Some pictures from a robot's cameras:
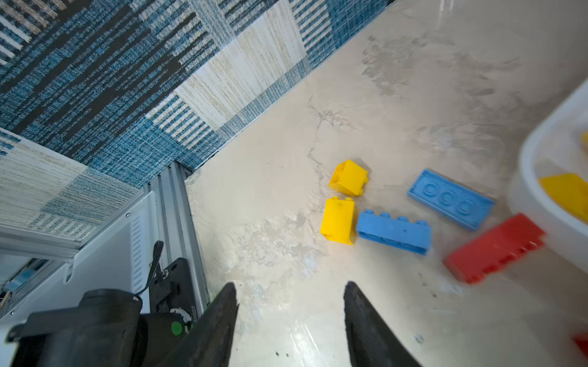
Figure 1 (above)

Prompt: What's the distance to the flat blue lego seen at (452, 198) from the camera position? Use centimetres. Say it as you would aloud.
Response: twenty-one centimetres

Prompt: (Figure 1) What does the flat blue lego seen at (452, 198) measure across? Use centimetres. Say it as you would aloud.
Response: three centimetres

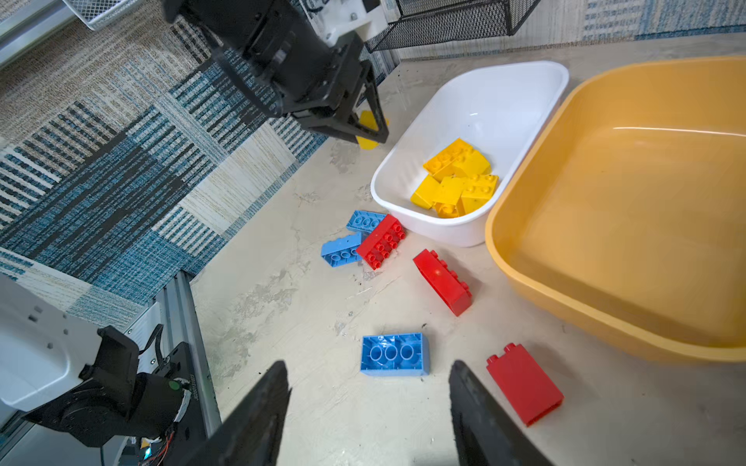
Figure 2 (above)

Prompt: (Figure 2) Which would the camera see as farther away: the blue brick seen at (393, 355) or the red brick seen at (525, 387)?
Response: the blue brick

